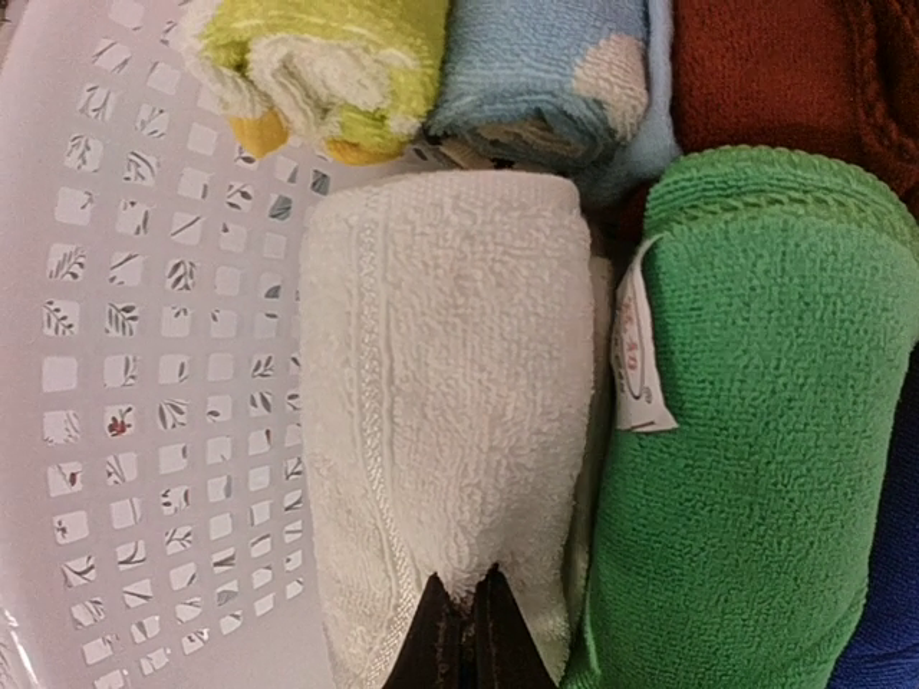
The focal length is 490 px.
To push the rust-brown knit toward the yellow roll, should I put my hand on the left or right side of the rust-brown knit, as seen from the camera?
(a) right
(b) left
=> a
Drag the rust-brown knit horizontally toward the nearest side edge of the frame. Which of its sides is at the back, left or right?
(a) right
(b) left
=> b
A puck slides from the white perforated plastic basket near (128, 359) horizontally toward the right border of the image. Will it go over the image's central vertical line?
(a) no
(b) yes
=> b
